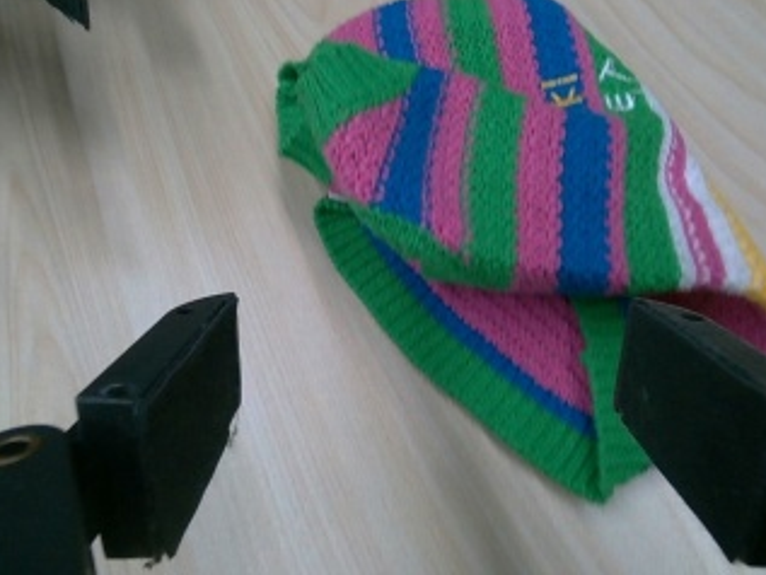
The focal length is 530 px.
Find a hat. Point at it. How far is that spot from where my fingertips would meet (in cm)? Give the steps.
Where the fingertips would meet: pixel (417, 315), depth ≈ 11.2 cm
Hat: pixel (520, 206), depth ≈ 17.0 cm
Ahead = object depth - fingertip depth = 17.0 - 11.2 = 5.8 cm
Right of the fingertips ≈ 3.8 cm
Down from the fingertips ≈ -3.2 cm
Distance = √(ahead² + right² + down²) = √(5.8² + 3.8² + (-3.2)²) = 7.6 cm
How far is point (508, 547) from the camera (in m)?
0.160
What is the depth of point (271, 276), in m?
0.209
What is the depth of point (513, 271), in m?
0.163
